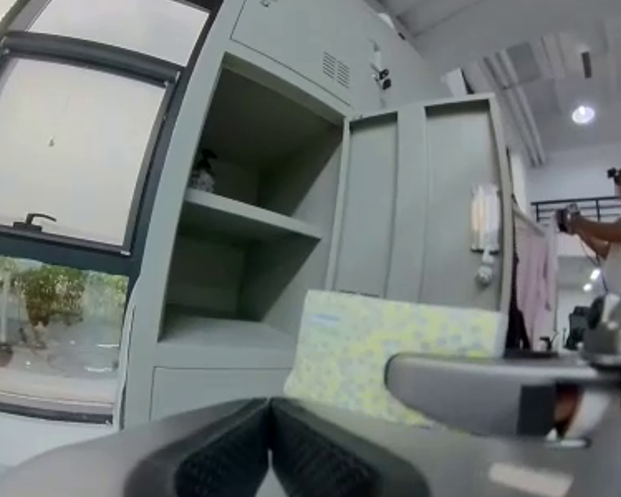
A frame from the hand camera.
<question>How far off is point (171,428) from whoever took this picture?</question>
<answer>It's roughly 6.2cm from the lens.</answer>
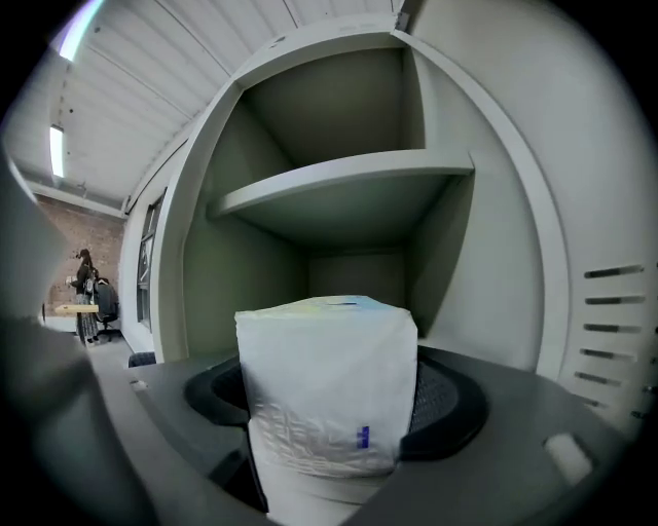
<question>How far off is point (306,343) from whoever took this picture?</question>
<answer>It's roughly 5.3cm from the lens.</answer>
